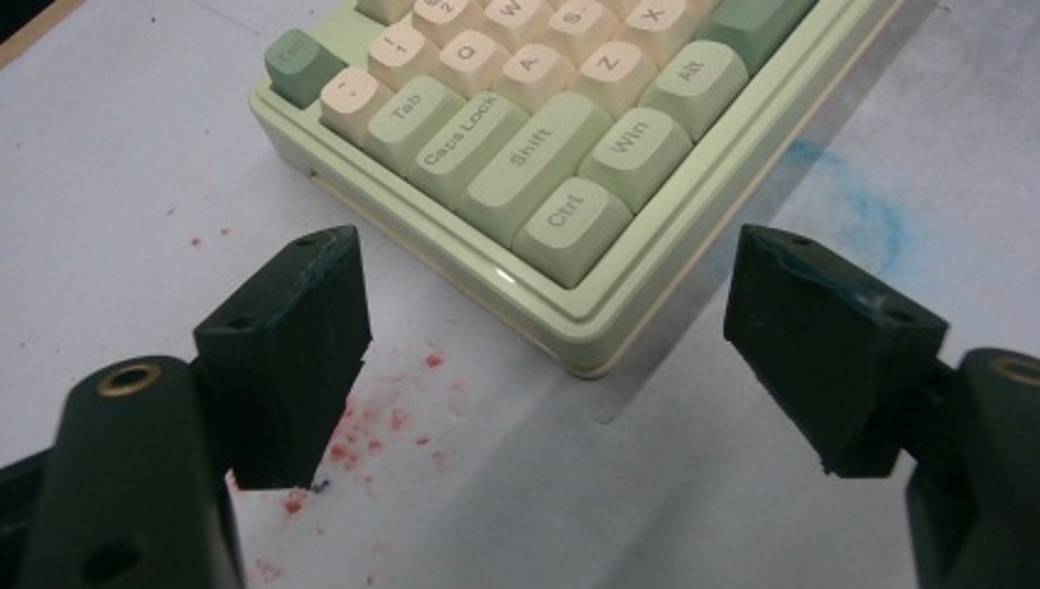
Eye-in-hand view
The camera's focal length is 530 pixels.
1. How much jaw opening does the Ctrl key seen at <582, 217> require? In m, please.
0.022
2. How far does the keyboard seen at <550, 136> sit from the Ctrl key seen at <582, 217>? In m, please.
0.025
